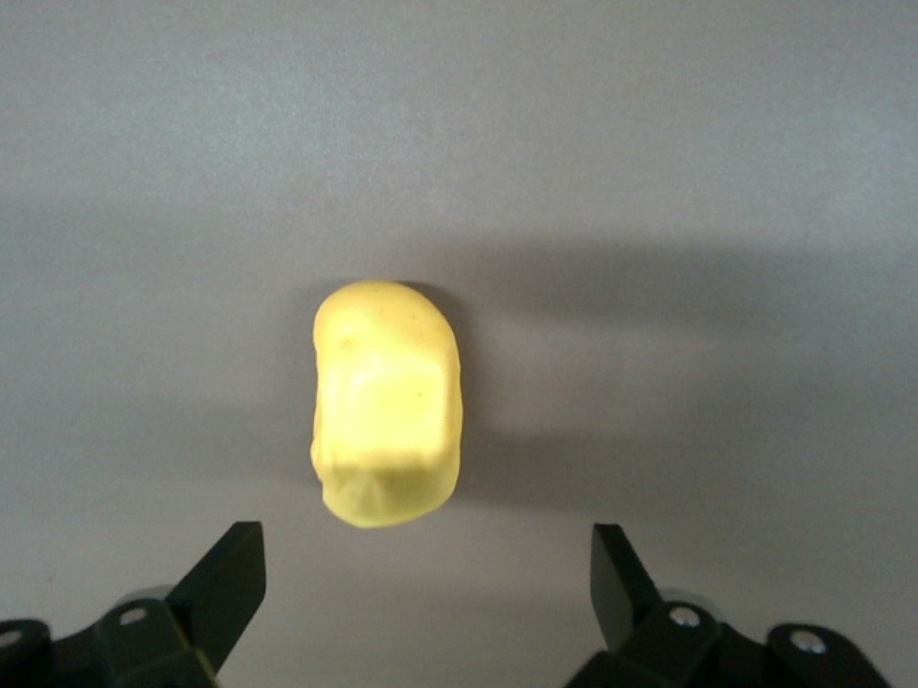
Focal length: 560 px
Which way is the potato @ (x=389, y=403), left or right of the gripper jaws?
Pretty sure it's left.
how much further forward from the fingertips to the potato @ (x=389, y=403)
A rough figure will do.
The potato @ (x=389, y=403): 1 in.
